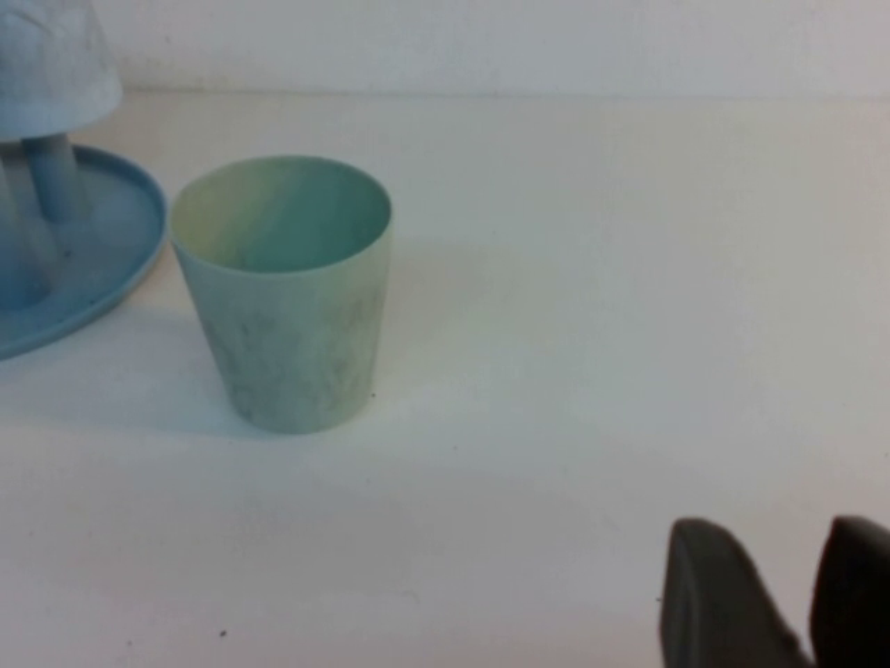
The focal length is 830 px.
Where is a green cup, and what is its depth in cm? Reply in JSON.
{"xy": [282, 237], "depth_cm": 33.6}
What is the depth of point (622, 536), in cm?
29.5
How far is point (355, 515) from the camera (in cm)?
29.9
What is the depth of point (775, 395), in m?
0.353
